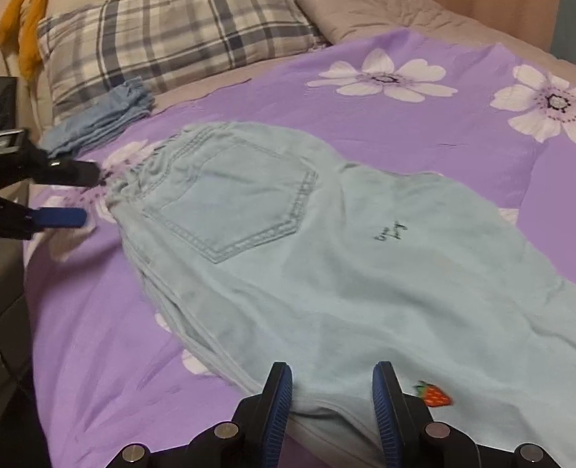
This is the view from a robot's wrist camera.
Prompt: depth check: point (325,87) vs point (358,318), which is farther
Response: Point (325,87)

Prompt: Estimate the distance between the camera and point (540,360). Roughly is fine. Don't use digits.
Response: Eleven centimetres

Prompt: camera to point (147,232) longer than camera to point (345,354)?
Response: Yes

Prompt: between point (531,379) and point (193,68) which is further from camera
Response: Point (193,68)

Prompt: Compute the norm of the vector from point (358,318) to point (345,354). Roughly is fine. Don't use digits.
Response: Two centimetres

